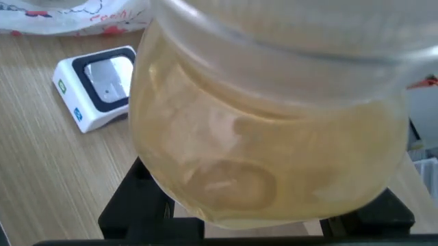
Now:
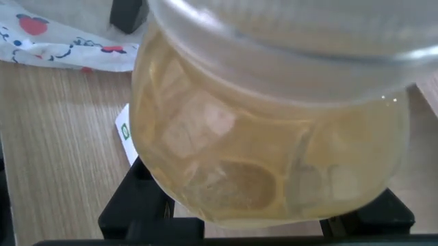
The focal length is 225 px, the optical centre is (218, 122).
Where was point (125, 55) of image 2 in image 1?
[51, 18]
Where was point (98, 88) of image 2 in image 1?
[30, 51]
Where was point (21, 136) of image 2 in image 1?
out of view
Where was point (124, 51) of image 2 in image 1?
[50, 15]
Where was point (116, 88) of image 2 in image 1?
[48, 50]
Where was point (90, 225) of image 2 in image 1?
[42, 160]
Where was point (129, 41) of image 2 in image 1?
[55, 6]
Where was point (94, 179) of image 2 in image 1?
[40, 126]
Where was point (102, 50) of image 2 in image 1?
[26, 14]
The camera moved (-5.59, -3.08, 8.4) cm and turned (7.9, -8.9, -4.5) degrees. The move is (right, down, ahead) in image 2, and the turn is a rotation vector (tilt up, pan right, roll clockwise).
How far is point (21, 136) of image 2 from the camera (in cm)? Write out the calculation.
In image 1: out of view, so can't triangulate
Depth by eye ≈ 22.5 cm
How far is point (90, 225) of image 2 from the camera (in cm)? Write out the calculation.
In image 1: (42, 160)
Lens distortion: small
Corrected for the turn = (42, 160) rotated by (-7.9, 8.9, 4.5) degrees = (85, 175)
Shift in y = 175 − 225 = -50 px
Pixels from centre = 175 − 122 = 53 px
Depth = (focal length × move down − pixels from centre × move ahead) ÷ shift = (225 × (-3.08) − 53 × 8.4) ÷ (-50) = (-693 − 445.2) ÷ (-50) = -1138.2 ÷ (-50) = 22.8 cm
